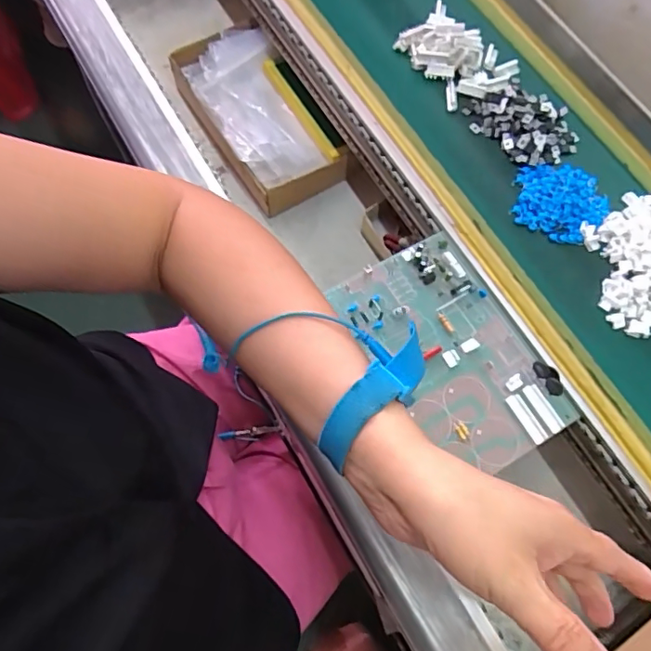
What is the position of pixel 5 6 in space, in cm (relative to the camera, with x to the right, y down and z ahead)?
(-75.6, -75.1, 128.8)

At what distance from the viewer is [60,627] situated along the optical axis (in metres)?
0.227

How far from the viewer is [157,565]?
0.299 meters

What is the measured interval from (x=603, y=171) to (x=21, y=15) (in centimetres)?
141.9

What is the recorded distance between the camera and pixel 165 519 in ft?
1.049

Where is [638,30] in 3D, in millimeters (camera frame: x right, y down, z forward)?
(329, -310, 559)

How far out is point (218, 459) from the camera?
1.542 feet

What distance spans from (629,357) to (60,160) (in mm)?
416

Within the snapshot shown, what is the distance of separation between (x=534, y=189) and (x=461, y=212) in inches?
2.64

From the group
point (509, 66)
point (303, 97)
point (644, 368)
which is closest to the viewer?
point (644, 368)

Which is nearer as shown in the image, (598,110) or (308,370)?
(308,370)

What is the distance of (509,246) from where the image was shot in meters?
0.454

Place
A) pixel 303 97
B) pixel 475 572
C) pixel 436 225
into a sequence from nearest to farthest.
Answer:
pixel 475 572
pixel 436 225
pixel 303 97

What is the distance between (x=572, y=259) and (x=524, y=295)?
0.181 feet

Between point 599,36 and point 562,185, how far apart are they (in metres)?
0.267

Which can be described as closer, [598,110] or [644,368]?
[644,368]

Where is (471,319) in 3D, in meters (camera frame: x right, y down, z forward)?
(0.120, -0.005, 0.440)

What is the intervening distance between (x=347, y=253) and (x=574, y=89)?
275mm

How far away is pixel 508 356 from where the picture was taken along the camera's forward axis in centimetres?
42.7

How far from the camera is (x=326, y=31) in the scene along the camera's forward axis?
54.7 centimetres

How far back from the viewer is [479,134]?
1.623 feet

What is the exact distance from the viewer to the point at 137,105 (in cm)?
49.0

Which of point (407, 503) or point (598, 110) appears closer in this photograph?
point (407, 503)
